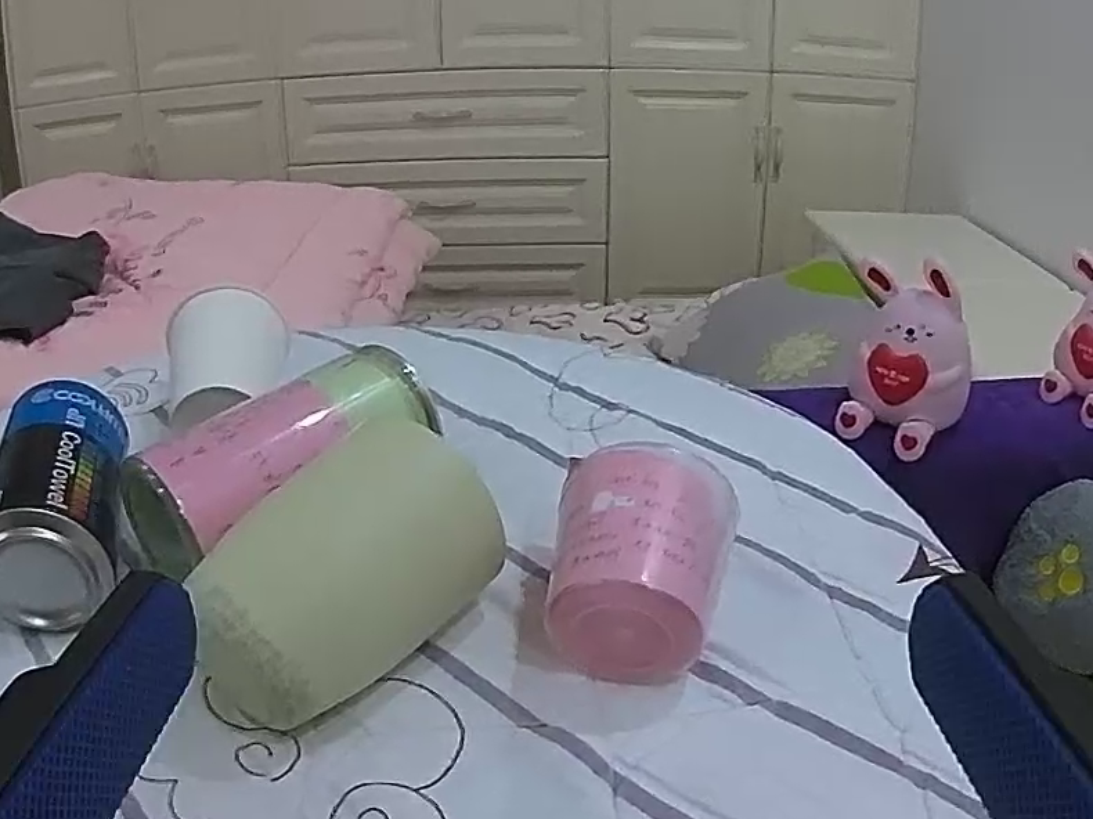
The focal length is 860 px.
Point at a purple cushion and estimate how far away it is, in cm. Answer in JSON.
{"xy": [1050, 443], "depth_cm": 69.3}
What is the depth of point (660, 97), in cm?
198.8
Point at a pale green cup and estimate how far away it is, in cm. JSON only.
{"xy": [345, 567], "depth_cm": 25.9}
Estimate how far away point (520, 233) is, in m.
2.12
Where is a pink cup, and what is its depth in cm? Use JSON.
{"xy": [642, 560], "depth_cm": 26.8}
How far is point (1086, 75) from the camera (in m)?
1.24
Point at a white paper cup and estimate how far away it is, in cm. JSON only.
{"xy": [223, 353], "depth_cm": 40.7}
